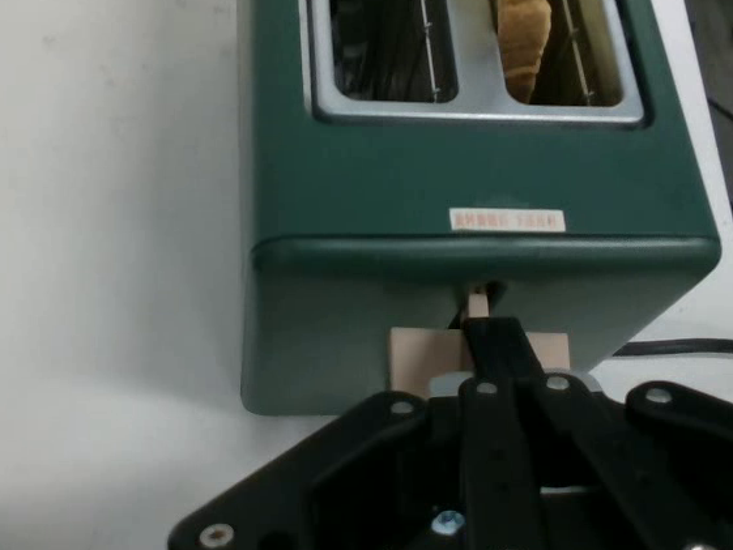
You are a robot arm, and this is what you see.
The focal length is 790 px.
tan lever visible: Yes
